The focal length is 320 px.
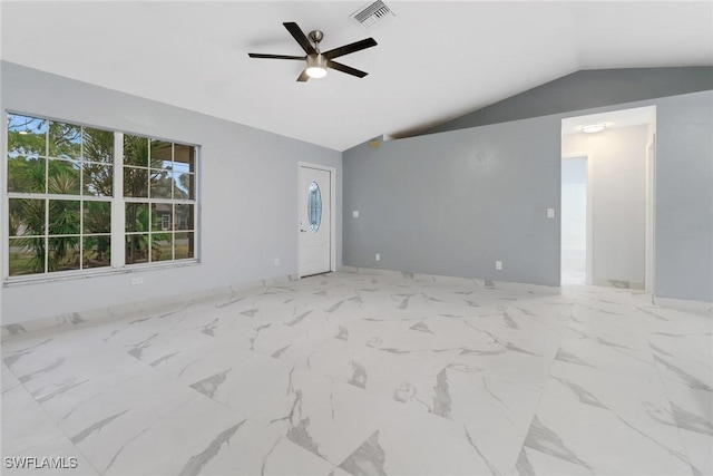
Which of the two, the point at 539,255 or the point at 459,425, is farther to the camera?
the point at 539,255

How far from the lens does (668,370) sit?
2.34m

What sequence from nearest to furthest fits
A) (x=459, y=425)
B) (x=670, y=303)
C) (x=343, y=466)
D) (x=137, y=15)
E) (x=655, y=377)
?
(x=343, y=466)
(x=459, y=425)
(x=655, y=377)
(x=137, y=15)
(x=670, y=303)

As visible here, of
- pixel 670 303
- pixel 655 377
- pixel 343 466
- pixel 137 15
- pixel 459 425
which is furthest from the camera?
pixel 670 303

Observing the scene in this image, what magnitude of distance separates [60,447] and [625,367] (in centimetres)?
351

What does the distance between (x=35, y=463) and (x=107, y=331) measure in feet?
6.49

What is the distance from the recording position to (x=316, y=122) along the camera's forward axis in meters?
5.32

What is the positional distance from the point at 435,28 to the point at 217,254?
13.2ft

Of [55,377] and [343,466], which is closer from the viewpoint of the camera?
[343,466]

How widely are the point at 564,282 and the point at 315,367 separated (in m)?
5.26

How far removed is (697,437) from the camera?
5.31 feet

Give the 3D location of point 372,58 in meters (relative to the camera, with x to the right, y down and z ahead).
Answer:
(0.20, -2.17, 3.92)

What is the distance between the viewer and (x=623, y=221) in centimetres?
526

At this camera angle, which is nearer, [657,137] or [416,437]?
[416,437]

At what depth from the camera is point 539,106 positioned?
5477mm

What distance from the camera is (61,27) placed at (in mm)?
2768

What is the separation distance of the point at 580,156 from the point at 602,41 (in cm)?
200

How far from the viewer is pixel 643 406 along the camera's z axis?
189cm

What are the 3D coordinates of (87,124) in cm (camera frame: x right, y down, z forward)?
(-291, -123, 351)

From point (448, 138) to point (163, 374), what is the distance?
528 cm

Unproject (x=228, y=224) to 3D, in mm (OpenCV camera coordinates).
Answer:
(-1917, -201, 4867)

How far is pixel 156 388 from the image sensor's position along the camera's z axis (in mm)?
2096

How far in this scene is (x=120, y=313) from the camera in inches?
147
